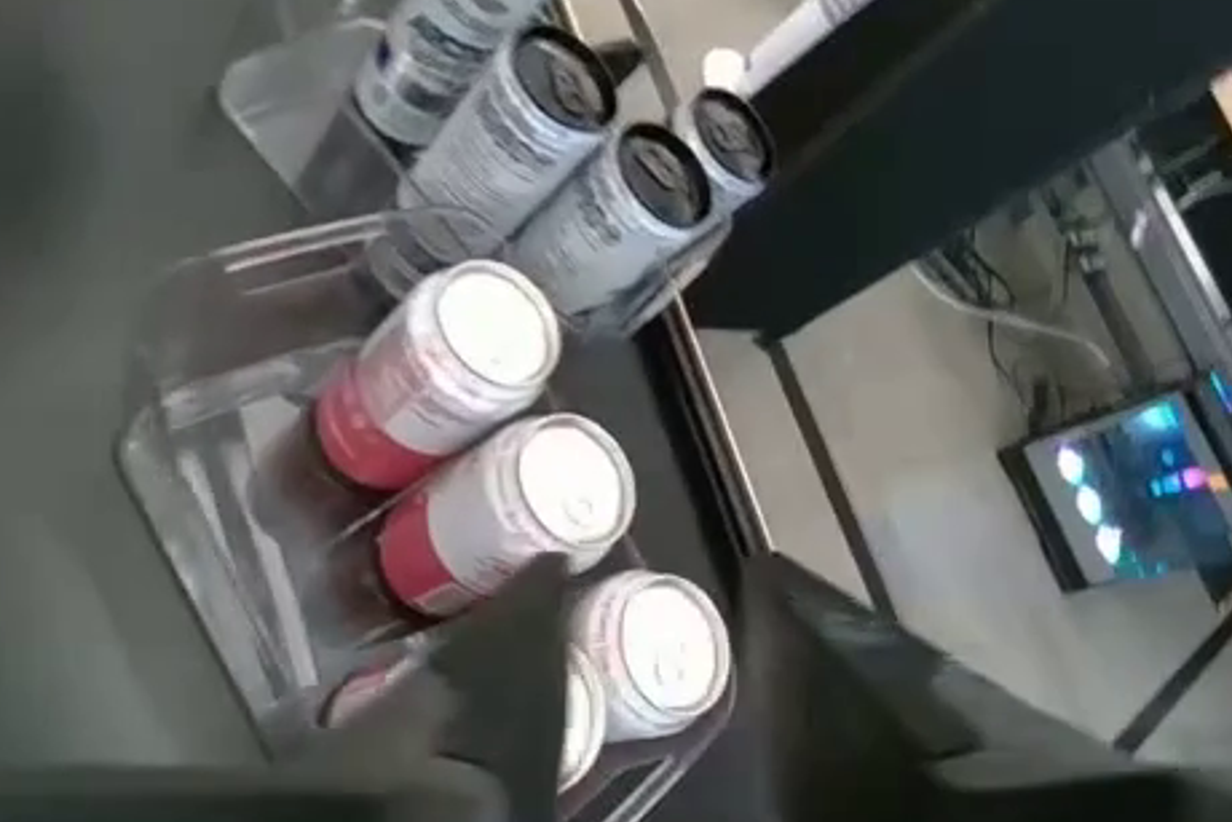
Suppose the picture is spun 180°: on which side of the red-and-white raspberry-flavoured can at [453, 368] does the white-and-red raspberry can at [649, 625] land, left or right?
Left.
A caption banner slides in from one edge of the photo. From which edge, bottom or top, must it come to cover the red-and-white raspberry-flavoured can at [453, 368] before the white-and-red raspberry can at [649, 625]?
Top.
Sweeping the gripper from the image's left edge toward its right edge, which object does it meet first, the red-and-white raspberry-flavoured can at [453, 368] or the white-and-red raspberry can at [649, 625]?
The red-and-white raspberry-flavoured can.
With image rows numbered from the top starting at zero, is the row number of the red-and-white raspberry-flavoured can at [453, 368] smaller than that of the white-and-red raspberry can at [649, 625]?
Yes.
